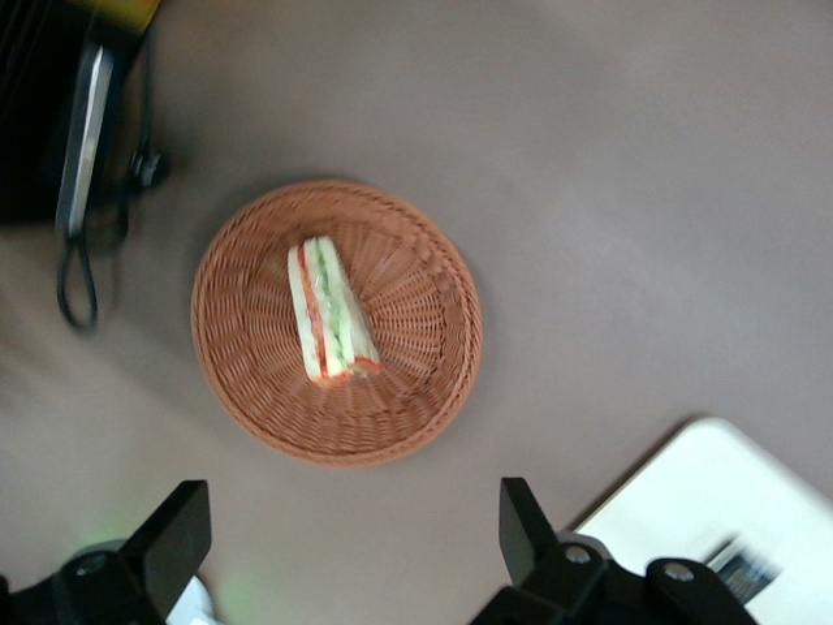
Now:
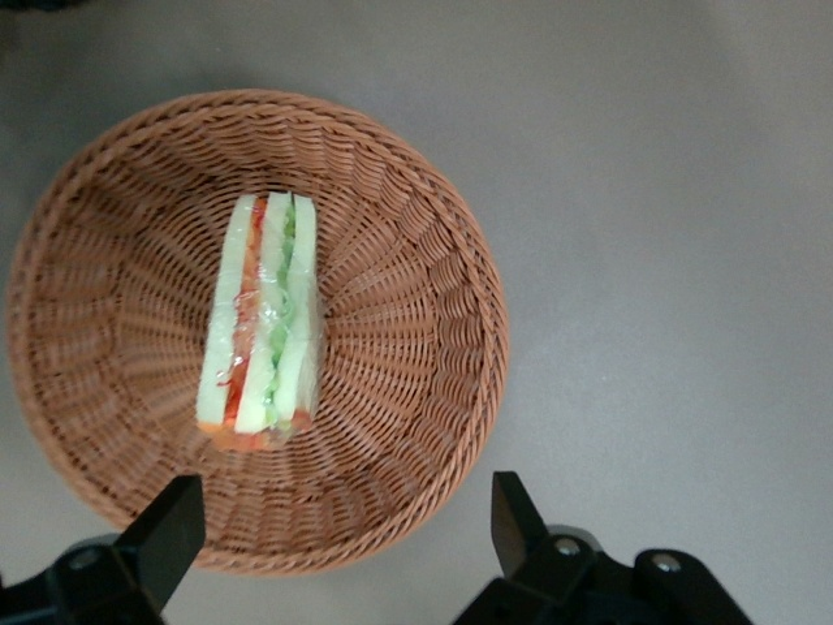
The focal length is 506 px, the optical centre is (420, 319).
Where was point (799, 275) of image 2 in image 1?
[673, 149]
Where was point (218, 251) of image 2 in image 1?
[288, 287]
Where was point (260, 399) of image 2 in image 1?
[336, 357]
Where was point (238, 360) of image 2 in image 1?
[318, 342]
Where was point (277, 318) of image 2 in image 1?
[330, 313]
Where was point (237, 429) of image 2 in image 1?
[329, 376]
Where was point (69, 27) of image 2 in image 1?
[165, 192]
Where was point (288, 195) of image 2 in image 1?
[314, 239]
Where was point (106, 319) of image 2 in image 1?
[247, 346]
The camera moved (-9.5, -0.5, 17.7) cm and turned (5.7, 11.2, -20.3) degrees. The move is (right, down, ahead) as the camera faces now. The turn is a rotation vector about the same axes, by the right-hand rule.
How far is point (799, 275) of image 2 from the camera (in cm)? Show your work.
Same point in image 1: (673, 149)
Lens distortion: small
With the camera's turn undone = (673, 149) rotated by (-5.7, -11.2, 20.3) degrees = (587, 285)
Shift in x = 587 - 799 = -212 px
Pixels from centre = 587 - 420 = 167 px
Depth = (focal length * move right - pixels from centre * move ahead) / shift = (506 * (-9.5) - 167 * 17.7) / (-212) = (-4807 - 2955.9) / (-212) = -7762.9 / (-212) = 36.6 cm
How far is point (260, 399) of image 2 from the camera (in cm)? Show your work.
Same point in image 1: (336, 357)
Lens distortion: small
With the camera's turn undone = (336, 357) rotated by (-5.7, -11.2, 20.3) degrees = (212, 359)
Shift in x = 212 - 260 = -48 px
Pixels from centre = 212 - 420 = -208 px
Depth = (focal length * move right - pixels from centre * move ahead) / shift = (506 * (-9.5) - (-208) * 17.7) / (-48) = (-4807 - (-3681.6)) / (-48) = -1125.4 / (-48) = 23.4 cm
